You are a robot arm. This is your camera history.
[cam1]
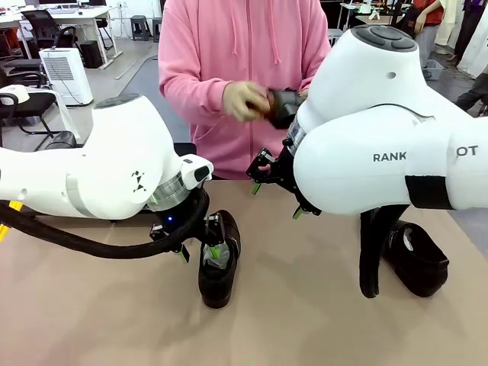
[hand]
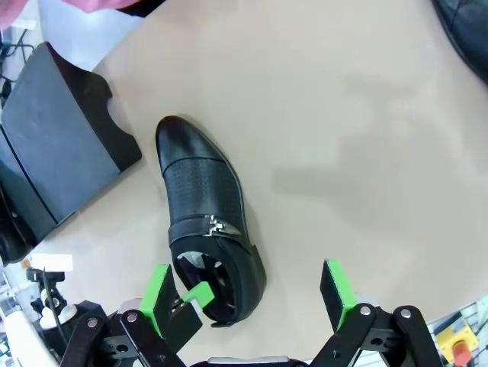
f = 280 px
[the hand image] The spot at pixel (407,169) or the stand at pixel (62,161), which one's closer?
The spot at pixel (407,169) is nearer.
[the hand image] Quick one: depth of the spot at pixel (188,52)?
About 0.346 meters.
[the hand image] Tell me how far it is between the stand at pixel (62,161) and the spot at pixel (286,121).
~0.343 meters
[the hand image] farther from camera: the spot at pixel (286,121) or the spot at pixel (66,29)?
The more distant is the spot at pixel (66,29).
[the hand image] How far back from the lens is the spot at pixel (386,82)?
0.272 meters.
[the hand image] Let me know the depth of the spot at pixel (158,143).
About 0.355 meters.
